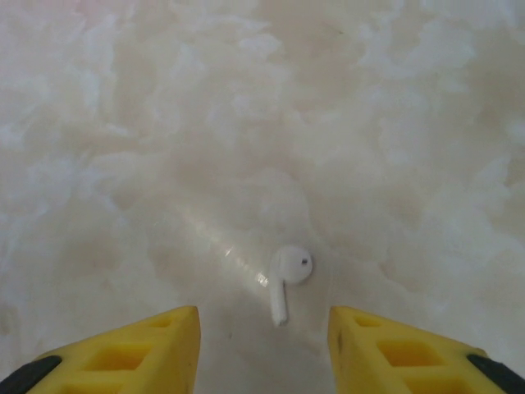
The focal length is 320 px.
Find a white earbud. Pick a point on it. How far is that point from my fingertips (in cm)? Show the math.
Where the fingertips would meet: at (267, 318), depth: about 9.4 cm
White earbud: at (292, 266), depth: about 13.9 cm
Ahead = object depth - fingertip depth = 13.9 - 9.4 = 4.5 cm
Right of the fingertips: about 1.1 cm
Down from the fingertips: about -0.6 cm
Total distance = sqrt(ahead^2 + right^2 + down^2) = sqrt(4.5^2 + 1.1^2 + (-0.6)^2) = 4.7 cm
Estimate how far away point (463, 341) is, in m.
0.125
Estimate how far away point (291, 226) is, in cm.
14.3
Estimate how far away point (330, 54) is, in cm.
16.0
